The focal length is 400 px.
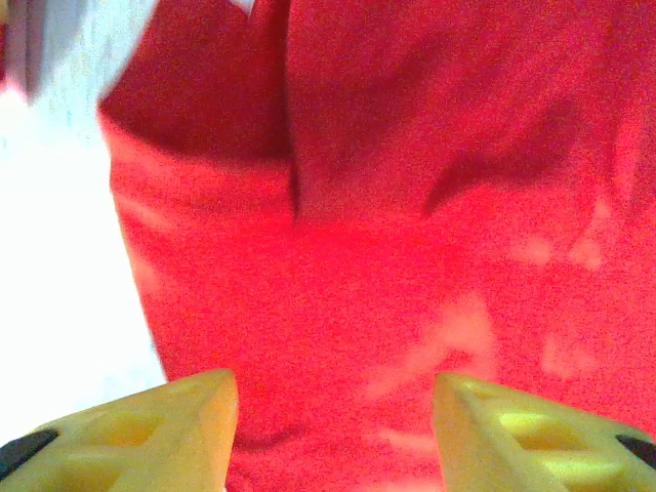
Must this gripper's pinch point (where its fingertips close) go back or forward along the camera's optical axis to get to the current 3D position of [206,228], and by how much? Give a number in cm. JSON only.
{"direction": "forward", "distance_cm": 6.0}

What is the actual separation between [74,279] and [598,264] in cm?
24.3

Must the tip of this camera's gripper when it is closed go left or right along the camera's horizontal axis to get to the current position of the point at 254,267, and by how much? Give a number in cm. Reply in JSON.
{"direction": "left", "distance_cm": 3.2}

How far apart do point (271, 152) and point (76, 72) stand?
0.073m

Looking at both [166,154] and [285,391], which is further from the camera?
[285,391]

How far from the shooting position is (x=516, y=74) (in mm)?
163

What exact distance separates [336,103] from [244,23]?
0.140 feet

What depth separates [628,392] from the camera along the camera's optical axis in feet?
0.744

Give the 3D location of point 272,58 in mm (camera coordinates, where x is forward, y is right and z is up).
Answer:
(145, -20, 68)

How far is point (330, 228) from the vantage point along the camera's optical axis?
6.52 inches

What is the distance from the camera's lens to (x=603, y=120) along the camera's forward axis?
17.8 centimetres

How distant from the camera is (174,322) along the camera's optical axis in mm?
169

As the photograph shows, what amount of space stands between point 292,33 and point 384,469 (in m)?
0.210

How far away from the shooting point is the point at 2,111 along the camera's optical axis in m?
0.138

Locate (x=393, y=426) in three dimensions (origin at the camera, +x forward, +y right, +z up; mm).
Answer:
(203, 33, -93)

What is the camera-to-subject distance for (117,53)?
140mm

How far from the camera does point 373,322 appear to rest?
7.33 inches

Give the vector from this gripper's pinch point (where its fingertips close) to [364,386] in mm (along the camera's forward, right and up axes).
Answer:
(101, 16, -35)

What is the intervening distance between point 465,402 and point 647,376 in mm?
226

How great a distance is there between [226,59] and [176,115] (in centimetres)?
2.6

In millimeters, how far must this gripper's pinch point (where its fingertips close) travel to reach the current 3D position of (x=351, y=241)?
86

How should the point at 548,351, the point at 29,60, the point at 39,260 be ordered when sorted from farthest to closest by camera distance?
the point at 548,351, the point at 39,260, the point at 29,60

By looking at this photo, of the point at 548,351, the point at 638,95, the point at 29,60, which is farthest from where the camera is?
the point at 548,351

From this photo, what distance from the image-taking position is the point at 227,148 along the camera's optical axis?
14.6 cm

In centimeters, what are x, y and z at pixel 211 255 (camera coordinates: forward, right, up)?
(16.1, -4.7, -0.4)

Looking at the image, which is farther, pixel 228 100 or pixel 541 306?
pixel 541 306
